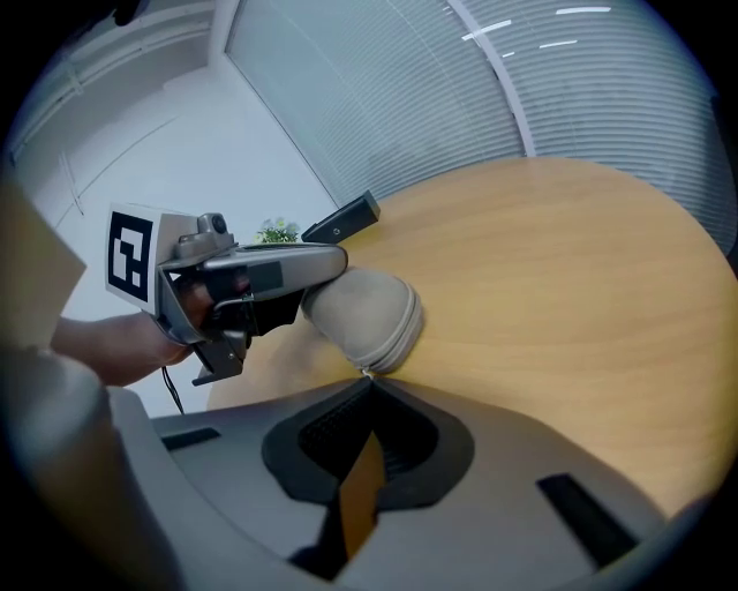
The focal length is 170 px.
**Find which of pixel column 359, row 222 and pixel column 409, row 350 lies farther from the camera.**
Pixel column 359, row 222.

**Camera distance of pixel column 233, row 366? (Unit: centimeters)**
About 12 centimetres.

**Checking: how far is pixel column 352, row 390 from my camera right now? (Unit: centimeters)**
Around 9 centimetres.

**Guess how far pixel column 315, row 248 is from the lens. (Unit: centimeters)**
The camera is 12 centimetres from pixel column 315, row 248.

